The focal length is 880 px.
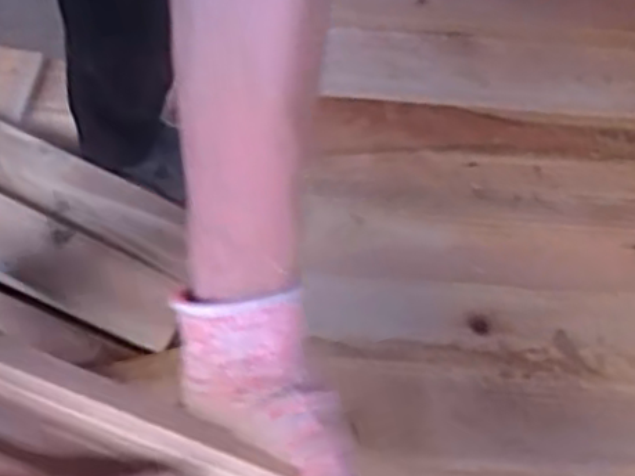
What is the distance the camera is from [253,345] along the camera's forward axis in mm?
422

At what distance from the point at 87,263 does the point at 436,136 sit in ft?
1.46

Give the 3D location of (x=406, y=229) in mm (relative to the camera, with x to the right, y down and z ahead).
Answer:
(76, -8, 745)

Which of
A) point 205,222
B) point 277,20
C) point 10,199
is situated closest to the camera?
point 277,20

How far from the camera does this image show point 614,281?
0.72 m

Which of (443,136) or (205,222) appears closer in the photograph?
(205,222)

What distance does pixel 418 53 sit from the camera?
2.701 feet

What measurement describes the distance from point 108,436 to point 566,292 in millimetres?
414

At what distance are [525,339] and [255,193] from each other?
364 millimetres

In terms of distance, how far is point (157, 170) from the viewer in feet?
3.42

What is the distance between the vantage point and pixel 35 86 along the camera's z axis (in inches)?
45.66

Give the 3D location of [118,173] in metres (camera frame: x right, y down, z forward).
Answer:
(-0.233, -0.076, 1.069)

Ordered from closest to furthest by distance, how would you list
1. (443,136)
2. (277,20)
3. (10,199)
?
(277,20)
(443,136)
(10,199)

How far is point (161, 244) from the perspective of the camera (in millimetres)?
1035

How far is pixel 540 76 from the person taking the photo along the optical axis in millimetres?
813

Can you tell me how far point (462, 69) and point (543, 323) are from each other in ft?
0.84

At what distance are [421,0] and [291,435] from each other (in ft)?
1.81

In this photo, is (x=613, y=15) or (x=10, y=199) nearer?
(x=613, y=15)

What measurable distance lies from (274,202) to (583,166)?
0.44m

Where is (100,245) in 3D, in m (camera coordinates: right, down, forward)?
(-0.244, 0.009, 1.027)

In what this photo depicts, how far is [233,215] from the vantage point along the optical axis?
41.5 cm

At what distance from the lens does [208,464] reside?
43.9 cm
